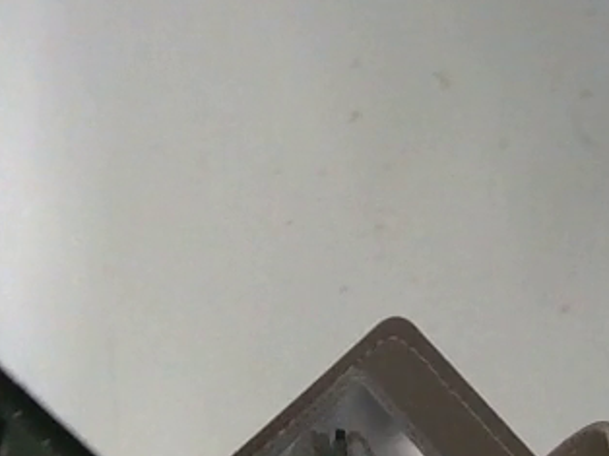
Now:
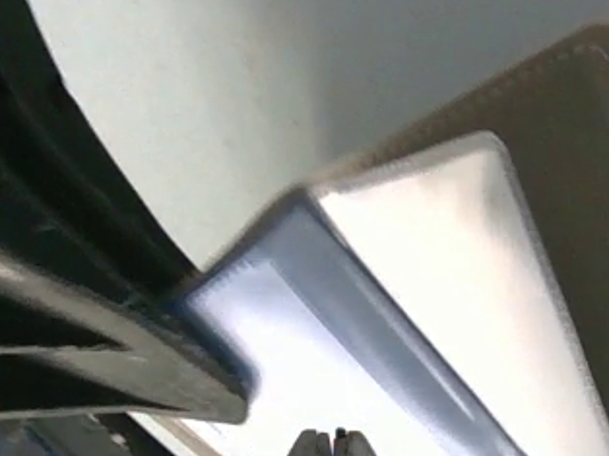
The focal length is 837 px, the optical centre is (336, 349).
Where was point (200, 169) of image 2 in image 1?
[310, 309]
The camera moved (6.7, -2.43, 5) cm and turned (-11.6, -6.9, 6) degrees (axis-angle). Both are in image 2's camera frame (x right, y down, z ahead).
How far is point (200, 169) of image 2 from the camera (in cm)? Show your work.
Match in image 1: (310, 309)
Lens distortion: small
With the camera's turn undone = (310, 309) rotated by (11.6, 6.9, -6) degrees = (399, 132)
Shift in x = 399 − 200 = 199 px
Pixels from centre = 399 − 336 = 63 px
Depth = (focal length × move right − pixels from centre × move ahead) / shift = (837 × 6.7 − 63 × 5) / 199 = (5607.9 − 315) / 199 = 5292.9 / 199 = 26.6 cm
